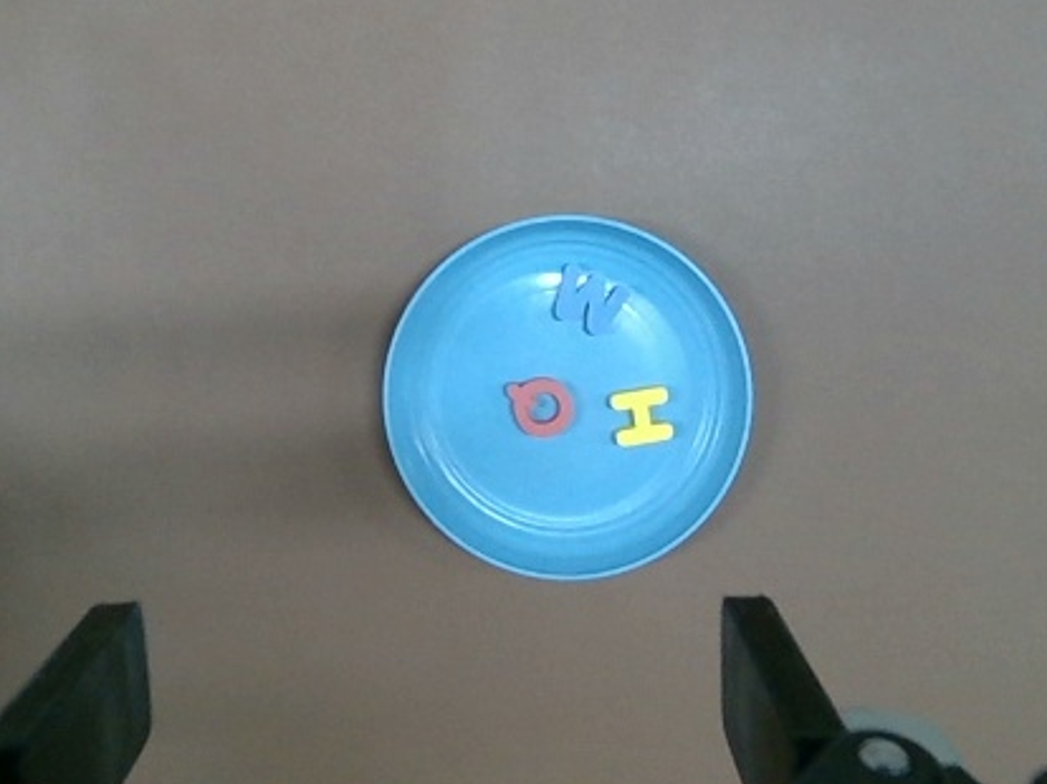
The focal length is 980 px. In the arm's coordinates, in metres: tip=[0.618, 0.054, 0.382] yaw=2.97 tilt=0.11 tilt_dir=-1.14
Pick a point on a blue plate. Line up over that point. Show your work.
Blue plate: pixel (565, 373)
Where the gripper would land: (517, 345)
Error right in the image ≈ 0.026 m
Error up in the image ≈ -0.015 m
Image right, in the arm's axes = (cos(yaw), sin(yaw)) = (cos(2.97), sin(2.97)) = (-0.985, 0.171)
Image up, in the arm's axes = (-sin(yaw), cos(yaw)) = (-0.171, -0.985)
Move = error right * image right + error up * image up = 0.026 * (-0.985, 0.171) + (-0.015) * (-0.171, -0.985) = (-0.023, 0.019) m
New position = tip + move = (0.618, 0.054) + (-0.023, 0.019) = (0.595, 0.073) m
Length of the move = sqrt((-0.023)^2 + 0.019^2) = 0.030 m
Lined up to begin with (within 0.02 m)? 0.030 >= 0.02, so no
